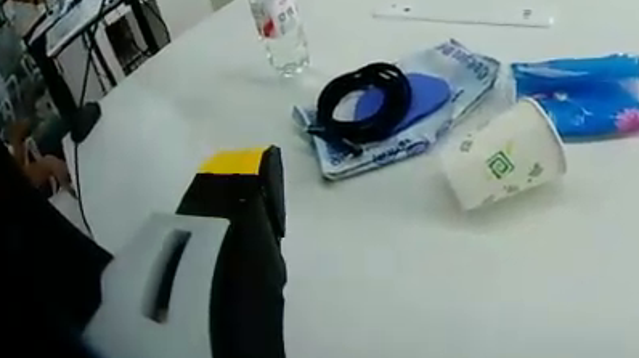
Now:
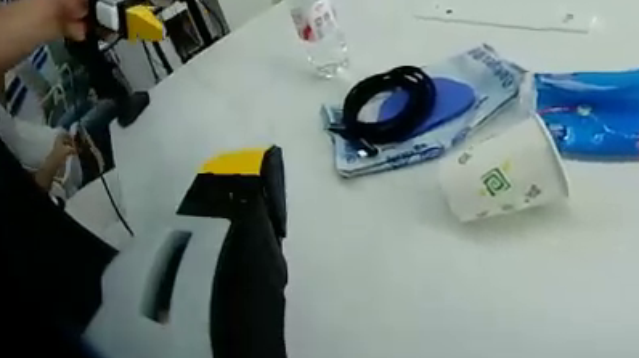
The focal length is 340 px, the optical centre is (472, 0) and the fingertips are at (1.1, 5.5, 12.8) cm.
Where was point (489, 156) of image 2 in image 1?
[491, 141]
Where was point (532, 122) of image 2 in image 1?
[526, 106]
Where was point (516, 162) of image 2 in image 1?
[518, 144]
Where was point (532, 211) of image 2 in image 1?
[529, 191]
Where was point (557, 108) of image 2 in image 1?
[536, 95]
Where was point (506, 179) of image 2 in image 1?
[510, 160]
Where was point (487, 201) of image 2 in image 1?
[492, 185]
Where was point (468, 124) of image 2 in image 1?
[449, 117]
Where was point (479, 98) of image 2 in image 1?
[455, 92]
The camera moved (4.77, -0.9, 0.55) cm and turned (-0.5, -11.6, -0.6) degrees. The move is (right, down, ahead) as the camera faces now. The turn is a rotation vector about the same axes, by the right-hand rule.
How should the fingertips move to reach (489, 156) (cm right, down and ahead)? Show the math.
Same point in image 1: (491, 141)
Lens distortion: small
With the camera's turn undone = (491, 141) rotated by (0.5, 11.6, 0.6) degrees = (560, 143)
Parallax in x = 560 - 489 = 71 px
Pixels from centre = 560 - 472 = 88 px
Depth = (focal length * move right - pixels from centre * move ahead) / parallax = (340 * 4.77 - 88 * 0.55) / 71 = (1621.8 - 48.4) / 71 = 1573.4 / 71 = 22.2 cm
Right of the camera ~ 1.2 cm
Down from the camera ~ 11.0 cm
From the fingertips = (right, down, depth) - fingertips = (1.2, 11.0, 22.2) - (1.1, 5.5, 12.8) = (0.1, 5.5, 9.4) cm
Between the fingers? no
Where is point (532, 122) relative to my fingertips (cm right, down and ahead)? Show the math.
Same point in image 1: (526, 106)
Lens distortion: small
With the camera's turn undone = (526, 106) rotated by (0.5, 11.6, 0.6) degrees = (599, 109)
Parallax in x = 599 - 532 = 67 px
Pixels from centre = 599 - 472 = 127 px
Depth = (focal length * move right - pixels from centre * move ahead) / parallax = (340 * 4.77 - 127 * 0.55) / 67 = (1621.8 - 69.85) / 67 = 1551.95 / 67 = 23.2 cm
Right of the camera ~ 4.3 cm
Down from the camera ~ 8.8 cm
From the fingertips = (right, down, depth) - fingertips = (4.3, 8.8, 23.2) - (1.1, 5.5, 12.8) = (3.2, 3.3, 10.4) cm
Between the fingers? no
